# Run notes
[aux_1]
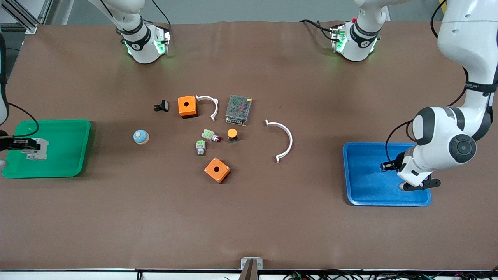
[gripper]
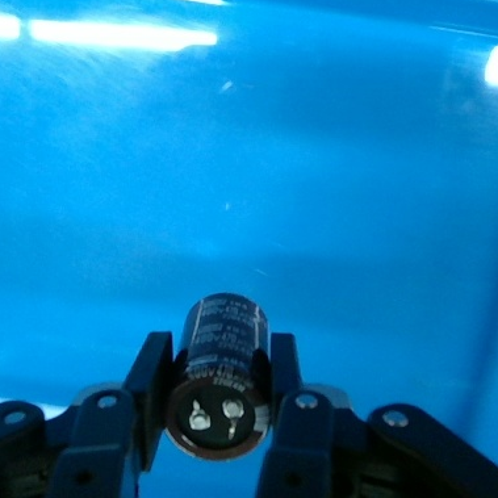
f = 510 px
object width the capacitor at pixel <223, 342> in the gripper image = 2.3 cm.
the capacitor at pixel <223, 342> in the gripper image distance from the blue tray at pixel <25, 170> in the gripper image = 13.1 cm.
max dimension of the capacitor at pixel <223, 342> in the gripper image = 5.0 cm.
